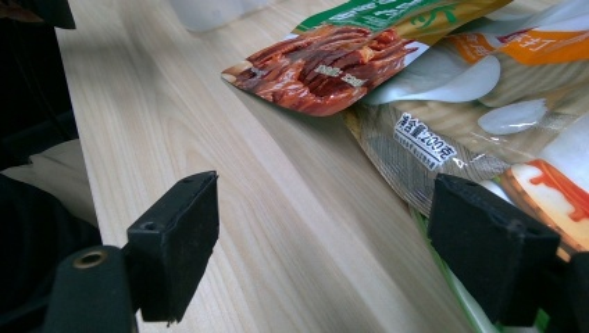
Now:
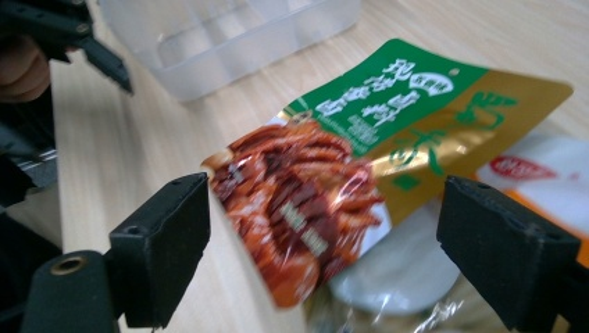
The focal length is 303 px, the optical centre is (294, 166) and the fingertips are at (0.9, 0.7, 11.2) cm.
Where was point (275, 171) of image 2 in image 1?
[300, 56]
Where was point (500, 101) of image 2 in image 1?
out of view
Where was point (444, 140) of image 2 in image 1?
[458, 6]
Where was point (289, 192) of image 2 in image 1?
[320, 59]
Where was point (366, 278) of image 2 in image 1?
[412, 89]
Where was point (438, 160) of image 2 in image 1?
[456, 16]
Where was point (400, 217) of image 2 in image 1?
[435, 41]
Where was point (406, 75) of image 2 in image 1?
out of view
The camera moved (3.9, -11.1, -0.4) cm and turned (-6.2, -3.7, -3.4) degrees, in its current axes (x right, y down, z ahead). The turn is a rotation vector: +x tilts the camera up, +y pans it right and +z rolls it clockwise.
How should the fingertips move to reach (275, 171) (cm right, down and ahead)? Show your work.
Same point in image 1: (300, 56)
Lens distortion: small
With the camera's turn undone = (300, 56) rotated by (6.2, 3.7, 3.4) degrees = (328, 18)
Shift in y = 18 - 171 = -153 px
Pixels from centre = 18 - 166 = -148 px
Depth = (focal length · move down - pixels from centre · move ahead) / shift = (303 · (-11.1) - (-148) · (-0.4)) / (-153) = (-3363.3 - 59.2) / (-153) = -3422.5 / (-153) = 22.4 cm
Right of the camera = (x - centre x) · depth / focal length = (275 - 294) · 22.4 / 303 = -1.4 cm
Down from the camera = (y - centre y) · depth / focal length = (171 - 166) · 22.4 / 303 = 0.4 cm
Offset = (right, down, depth) - fingertips = (-1.4, 0.4, 22.4) - (0.9, 0.7, 11.2) = (-2.3, -0.3, 11.2) cm
Between the fingers? no
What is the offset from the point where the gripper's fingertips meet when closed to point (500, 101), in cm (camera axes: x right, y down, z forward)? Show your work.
Same point in image 1: out of view, so can't triangulate
Depth ≈ 20.7 cm
Right of the camera ≈ 14.3 cm
Down from the camera ≈ -4.5 cm
Offset = (right, down, depth) - fingertips = (14.3, -4.5, 20.7) - (0.9, 0.7, 11.2) = (13.4, -5.2, 9.5) cm
Between the fingers? no
